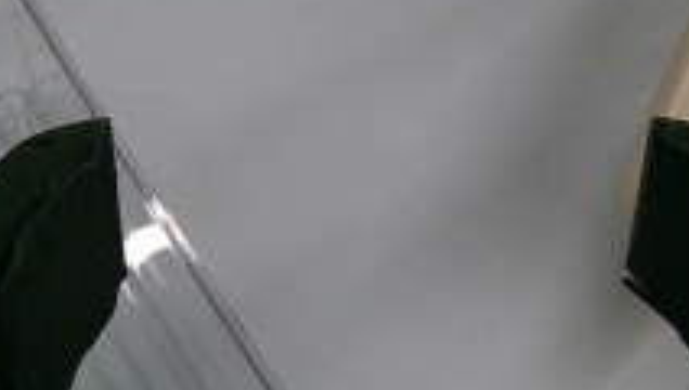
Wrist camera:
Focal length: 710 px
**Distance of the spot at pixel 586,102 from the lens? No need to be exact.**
Around 13 inches

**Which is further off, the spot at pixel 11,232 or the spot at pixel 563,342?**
The spot at pixel 563,342

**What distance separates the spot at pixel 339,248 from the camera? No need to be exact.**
Around 10 inches

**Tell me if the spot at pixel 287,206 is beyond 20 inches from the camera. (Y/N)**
N

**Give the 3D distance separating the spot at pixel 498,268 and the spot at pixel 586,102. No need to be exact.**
Around 4 inches

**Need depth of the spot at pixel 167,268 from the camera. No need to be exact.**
Around 10 inches

